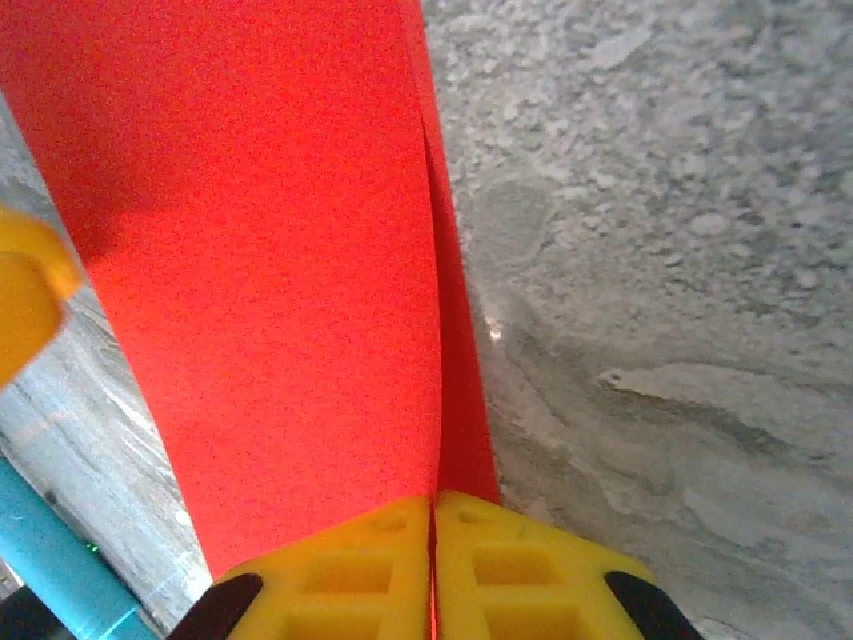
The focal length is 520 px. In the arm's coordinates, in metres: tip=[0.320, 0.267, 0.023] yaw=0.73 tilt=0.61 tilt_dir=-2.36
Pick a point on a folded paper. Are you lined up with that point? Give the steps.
Folded paper: pixel (267, 268)
Spot straight below the gripper: (447, 502)
Error right in the image ≈ -0.036 m
Error up in the image ≈ 0.040 m
Image right, in the arm's axes = (cos(yaw), sin(yaw)) = (cos(0.73), sin(0.73)) = (0.745, 0.667)
Image up, in the arm's axes = (-sin(yaw), cos(yaw)) = (-0.667, 0.745)
Move = error right × image right + error up × image up = -0.036 × (0.745, 0.667) + 0.040 × (-0.667, 0.745) = (-0.053, 0.006) m
Goal = tip + move = (0.320, 0.267) + (-0.053, 0.006) = (0.267, 0.273) m
Distance to move = √((-0.053)² + 0.006²) = 0.053 m
Lined up (within 0.02 m)? 0.053 ≥ 0.02, so no
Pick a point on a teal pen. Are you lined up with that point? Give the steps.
Teal pen: pixel (53, 560)
Spot straight below the gripper: (447, 502)
Error right in the image ≈ -0.270 m
Error up in the image ≈ -0.191 m
Image right, in the arm's axes = (cos(yaw), sin(yaw)) = (cos(0.73), sin(0.73)) = (0.745, 0.667)
Image up, in the arm's axes = (-sin(yaw), cos(yaw)) = (-0.667, 0.745)
Move = error right × image right + error up × image up = -0.270 × (0.745, 0.667) + (-0.191) × (-0.667, 0.745) = (-0.074, -0.322) m
Goal = tip + move = (0.320, 0.267) + (-0.074, -0.322) = (0.246, -0.055) m
Distance to move = √((-0.074)² + (-0.322)²) = 0.330 m
Lined up (within 0.02 m)? 0.330 ≥ 0.02, so no
